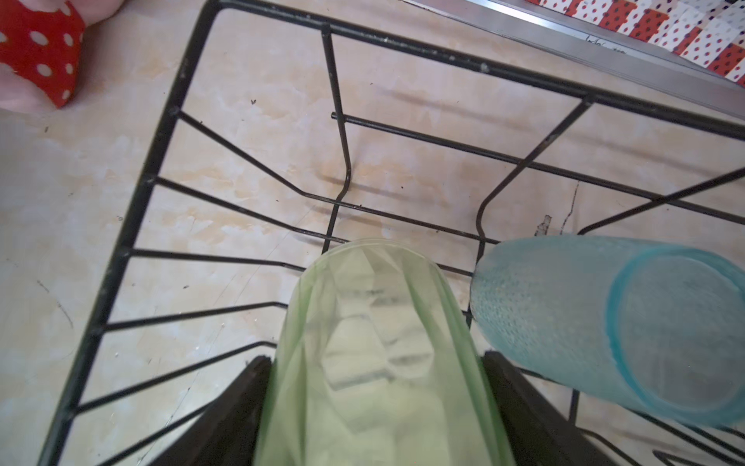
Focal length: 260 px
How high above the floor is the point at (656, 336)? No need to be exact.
Measured up from the floor, the point at (656, 336) is at 123 mm.
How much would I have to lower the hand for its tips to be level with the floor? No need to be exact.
The fingertips are 110 mm off the floor.
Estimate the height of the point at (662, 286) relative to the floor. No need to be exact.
Relative to the floor, the height of the point at (662, 286) is 123 mm.
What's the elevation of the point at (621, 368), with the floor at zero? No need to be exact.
The point at (621, 368) is 120 mm above the floor.
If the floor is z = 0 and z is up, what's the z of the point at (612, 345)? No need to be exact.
The point at (612, 345) is 120 mm above the floor.
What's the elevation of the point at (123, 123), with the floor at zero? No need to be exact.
Relative to the floor, the height of the point at (123, 123) is 0 mm.
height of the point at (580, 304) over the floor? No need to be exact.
Relative to the floor, the height of the point at (580, 304) is 112 mm.
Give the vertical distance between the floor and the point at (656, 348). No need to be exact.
The point at (656, 348) is 123 mm above the floor.
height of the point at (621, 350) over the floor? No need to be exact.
Measured up from the floor, the point at (621, 350) is at 121 mm.
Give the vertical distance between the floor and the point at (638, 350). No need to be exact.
The point at (638, 350) is 122 mm above the floor.
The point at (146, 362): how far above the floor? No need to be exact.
Relative to the floor, the height of the point at (146, 362) is 0 mm.
